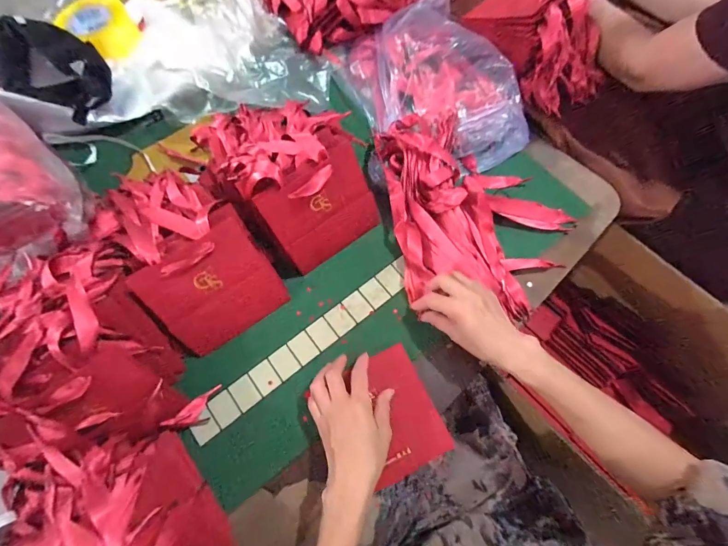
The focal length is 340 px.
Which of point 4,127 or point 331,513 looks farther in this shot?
point 4,127

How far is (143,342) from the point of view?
418 millimetres

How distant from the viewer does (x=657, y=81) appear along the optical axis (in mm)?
566

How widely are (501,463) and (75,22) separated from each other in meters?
1.033

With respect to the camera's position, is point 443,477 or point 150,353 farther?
point 443,477

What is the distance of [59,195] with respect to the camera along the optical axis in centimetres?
39.0

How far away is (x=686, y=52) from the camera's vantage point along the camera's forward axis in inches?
20.07

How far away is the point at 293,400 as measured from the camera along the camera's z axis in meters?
0.444

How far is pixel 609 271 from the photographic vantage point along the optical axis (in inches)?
27.60

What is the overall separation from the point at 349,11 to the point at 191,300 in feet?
1.787

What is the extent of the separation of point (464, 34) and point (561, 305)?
53.8 centimetres

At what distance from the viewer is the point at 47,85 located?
553mm

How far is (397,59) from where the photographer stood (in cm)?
58.4

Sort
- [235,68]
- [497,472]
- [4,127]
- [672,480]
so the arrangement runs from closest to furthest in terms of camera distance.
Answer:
[672,480] < [4,127] < [497,472] < [235,68]

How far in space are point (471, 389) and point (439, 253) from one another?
20.8 centimetres

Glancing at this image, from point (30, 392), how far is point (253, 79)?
0.511m

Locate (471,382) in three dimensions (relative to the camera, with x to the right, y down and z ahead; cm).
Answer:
(16.1, 16.4, 51.7)

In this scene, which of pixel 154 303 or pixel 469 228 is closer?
pixel 154 303

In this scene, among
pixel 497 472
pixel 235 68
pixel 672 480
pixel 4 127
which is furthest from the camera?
pixel 235 68

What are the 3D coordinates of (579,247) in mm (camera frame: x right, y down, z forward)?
(318, -38, 507)

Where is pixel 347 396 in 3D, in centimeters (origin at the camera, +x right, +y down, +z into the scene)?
(-1.9, 14.2, 39.5)

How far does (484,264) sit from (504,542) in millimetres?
354

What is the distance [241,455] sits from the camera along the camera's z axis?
1.397 feet
